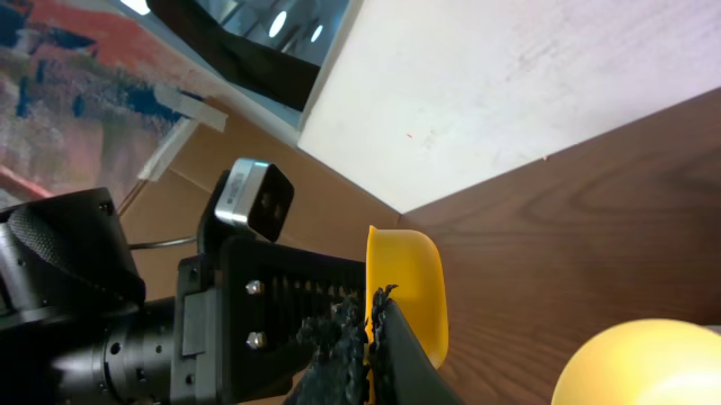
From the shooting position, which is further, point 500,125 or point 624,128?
point 500,125

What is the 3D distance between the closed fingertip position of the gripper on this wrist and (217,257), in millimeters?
96

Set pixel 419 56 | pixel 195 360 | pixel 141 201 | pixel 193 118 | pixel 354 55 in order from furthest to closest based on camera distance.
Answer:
pixel 193 118, pixel 141 201, pixel 354 55, pixel 419 56, pixel 195 360

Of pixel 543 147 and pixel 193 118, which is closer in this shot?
pixel 543 147

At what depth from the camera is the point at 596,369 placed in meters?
0.232

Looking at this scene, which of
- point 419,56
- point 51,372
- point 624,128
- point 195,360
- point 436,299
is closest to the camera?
point 436,299

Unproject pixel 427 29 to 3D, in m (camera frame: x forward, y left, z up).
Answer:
(0.477, -0.093, 0.224)

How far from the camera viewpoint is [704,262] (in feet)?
0.927

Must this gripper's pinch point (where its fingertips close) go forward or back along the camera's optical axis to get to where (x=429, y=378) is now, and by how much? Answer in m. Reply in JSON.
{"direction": "back", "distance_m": 0.037}

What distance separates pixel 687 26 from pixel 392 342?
437 mm

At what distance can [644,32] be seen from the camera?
0.352 metres

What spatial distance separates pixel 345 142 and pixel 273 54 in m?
0.245

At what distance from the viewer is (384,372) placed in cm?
6.4

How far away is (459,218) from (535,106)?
10.57 inches

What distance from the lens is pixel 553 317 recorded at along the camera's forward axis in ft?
1.241

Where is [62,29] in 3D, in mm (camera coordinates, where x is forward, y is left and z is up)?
(838, 681, 395)

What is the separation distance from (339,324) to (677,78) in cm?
46.7

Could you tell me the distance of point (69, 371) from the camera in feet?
0.596

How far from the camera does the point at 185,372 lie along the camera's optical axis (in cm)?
14.6

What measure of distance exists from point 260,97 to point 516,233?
2.376 ft

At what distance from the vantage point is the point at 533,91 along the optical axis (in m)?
0.473

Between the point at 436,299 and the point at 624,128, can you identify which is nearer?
the point at 436,299

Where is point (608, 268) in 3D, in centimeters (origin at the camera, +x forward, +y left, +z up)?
(35.4, -24.6, -6.6)

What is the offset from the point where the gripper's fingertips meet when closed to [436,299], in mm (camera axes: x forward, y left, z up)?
(18, -25, 4)

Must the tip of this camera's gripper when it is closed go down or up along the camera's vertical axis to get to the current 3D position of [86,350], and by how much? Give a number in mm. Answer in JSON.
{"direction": "down", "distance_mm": 41}

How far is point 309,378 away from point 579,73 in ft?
1.576

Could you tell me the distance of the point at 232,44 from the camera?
82.8 centimetres
